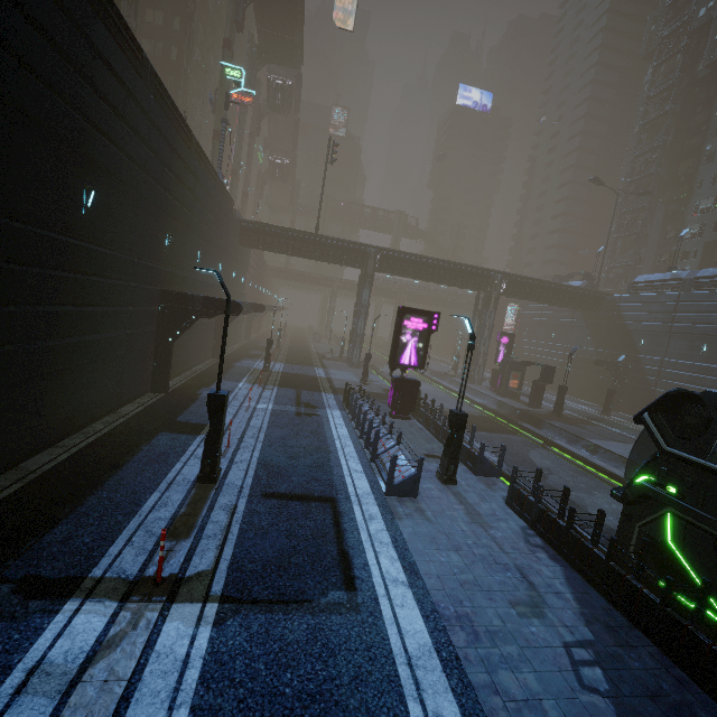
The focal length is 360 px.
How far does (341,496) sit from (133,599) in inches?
212

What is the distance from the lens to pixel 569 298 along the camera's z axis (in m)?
39.1

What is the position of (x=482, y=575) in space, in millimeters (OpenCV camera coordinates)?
(2688, 4708, 7785)

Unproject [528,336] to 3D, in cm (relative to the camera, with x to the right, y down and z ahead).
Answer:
(2471, -318, 5219)

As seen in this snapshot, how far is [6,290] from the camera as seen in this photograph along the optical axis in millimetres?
7891

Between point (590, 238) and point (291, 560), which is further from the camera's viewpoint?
point (590, 238)

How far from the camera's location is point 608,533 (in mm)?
12844

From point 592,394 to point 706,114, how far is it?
40220mm

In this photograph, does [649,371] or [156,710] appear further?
[649,371]

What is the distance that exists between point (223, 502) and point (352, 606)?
13.9 feet

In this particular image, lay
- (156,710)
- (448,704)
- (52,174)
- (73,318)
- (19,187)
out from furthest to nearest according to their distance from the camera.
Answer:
(73,318)
(52,174)
(19,187)
(448,704)
(156,710)

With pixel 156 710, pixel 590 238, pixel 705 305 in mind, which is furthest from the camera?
pixel 590 238

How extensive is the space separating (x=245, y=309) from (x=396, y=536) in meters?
23.8

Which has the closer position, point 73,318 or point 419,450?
point 73,318

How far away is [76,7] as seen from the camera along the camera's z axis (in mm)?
8789

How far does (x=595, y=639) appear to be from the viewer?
653 centimetres

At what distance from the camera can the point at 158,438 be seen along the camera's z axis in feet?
39.6

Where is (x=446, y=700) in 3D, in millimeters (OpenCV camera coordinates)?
(1228, 4777, 5004)

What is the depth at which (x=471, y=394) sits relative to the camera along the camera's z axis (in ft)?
117

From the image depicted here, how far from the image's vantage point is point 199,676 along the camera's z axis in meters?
4.80

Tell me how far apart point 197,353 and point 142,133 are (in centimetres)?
1517

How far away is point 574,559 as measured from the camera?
859cm

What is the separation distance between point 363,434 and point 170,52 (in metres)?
47.3
